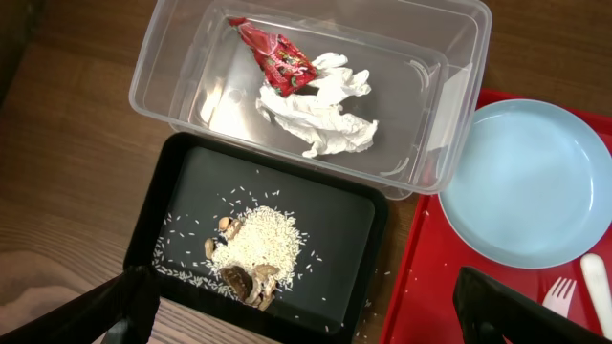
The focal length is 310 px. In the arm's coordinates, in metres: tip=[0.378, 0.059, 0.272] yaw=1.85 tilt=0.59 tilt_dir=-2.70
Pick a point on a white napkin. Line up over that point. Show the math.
White napkin: at (338, 133)
Spot straight below the gripper: (330, 231)
Gap right in the image ≈ 0.010 m
Gap up in the image ≈ 0.111 m
Image right, in the arm's axes = (cos(yaw), sin(yaw)) = (cos(1.85), sin(1.85)) = (-0.276, 0.961)
Image up, in the arm's axes = (-sin(yaw), cos(yaw)) = (-0.961, -0.276)
Move = gap right × image right + gap up × image up = 0.010 × (-0.276, 0.961) + 0.111 × (-0.961, -0.276) = (-0.109, -0.021) m
Target = tip + move = (0.378, 0.059) + (-0.109, -0.021) = (0.269, 0.038) m
Length of the move = √((-0.109)² + (-0.021)²) = 0.111 m
Lined up to begin with (within 0.02 m)? 0.111 ≥ 0.02, so no
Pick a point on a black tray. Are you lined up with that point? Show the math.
Black tray: at (205, 168)
Spot straight below the gripper: (330, 231)
Gap right in the image ≈ -0.159 m
Gap up in the image ≈ 0.075 m
Image right, in the arm's axes = (cos(yaw), sin(yaw)) = (cos(1.85), sin(1.85)) = (-0.276, 0.961)
Image up, in the arm's axes = (-sin(yaw), cos(yaw)) = (-0.961, -0.276)
Move = gap right × image right + gap up × image up = -0.159 × (-0.276, 0.961) + 0.075 × (-0.961, -0.276) = (-0.028, -0.173) m
Target = tip + move = (0.378, 0.059) + (-0.028, -0.173) = (0.350, -0.114) m
Length of the move = √((-0.028)² + (-0.173)²) = 0.175 m
Lined up (within 0.02 m)? 0.175 ≥ 0.02, so no
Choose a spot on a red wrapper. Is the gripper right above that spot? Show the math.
Red wrapper: at (290, 71)
Spot straight below the gripper: (330, 231)
Gap right in the image ≈ -0.048 m
Gap up in the image ≈ 0.185 m
Image right, in the arm's axes = (cos(yaw), sin(yaw)) = (cos(1.85), sin(1.85)) = (-0.276, 0.961)
Image up, in the arm's axes = (-sin(yaw), cos(yaw)) = (-0.961, -0.276)
Move = gap right × image right + gap up × image up = -0.048 × (-0.276, 0.961) + 0.185 × (-0.961, -0.276) = (-0.165, -0.097) m
Target = tip + move = (0.378, 0.059) + (-0.165, -0.097) = (0.213, -0.038) m
Length of the move = √((-0.165)² + (-0.097)²) = 0.191 m
Lined up (within 0.02 m)? 0.191 ≥ 0.02, so no
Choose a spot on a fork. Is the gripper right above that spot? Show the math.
Fork: at (557, 299)
Spot straight below the gripper: (330, 231)
Gap right in the image ≈ 0.246 m
Gap up in the image ≈ -0.068 m
Image right, in the arm's axes = (cos(yaw), sin(yaw)) = (cos(1.85), sin(1.85)) = (-0.276, 0.961)
Image up, in the arm's axes = (-sin(yaw), cos(yaw)) = (-0.961, -0.276)
Move = gap right × image right + gap up × image up = 0.246 × (-0.276, 0.961) + (-0.068) × (-0.961, -0.276) = (-0.003, 0.255) m
Target = tip + move = (0.378, 0.059) + (-0.003, 0.255) = (0.375, 0.314) m
Length of the move = √((-0.003)² + 0.255²) = 0.255 m
Lined up (within 0.02 m)? 0.255 ≥ 0.02, so no
